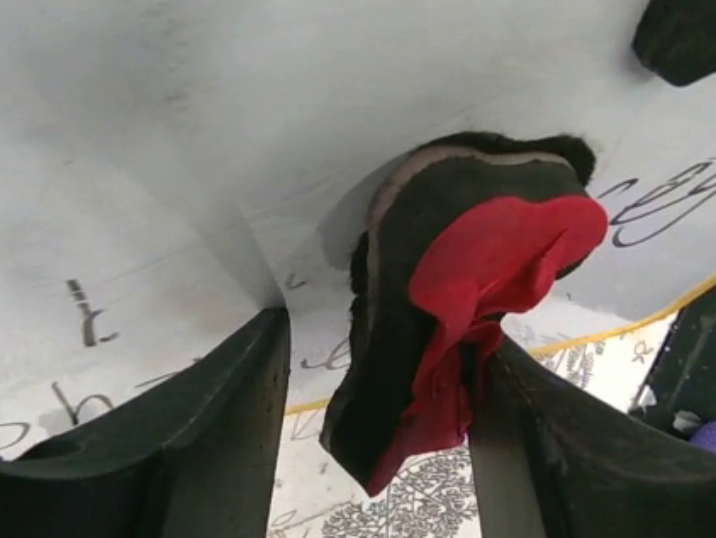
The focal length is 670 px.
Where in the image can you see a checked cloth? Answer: not in the image
Do you see a whiteboard anywhere? Return a boolean. Answer: true
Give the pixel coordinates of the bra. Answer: not found
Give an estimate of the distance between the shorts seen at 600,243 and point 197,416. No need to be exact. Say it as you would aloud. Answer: not in this picture
Find a soft black felt eraser and give the pixel. Answer: 487,275
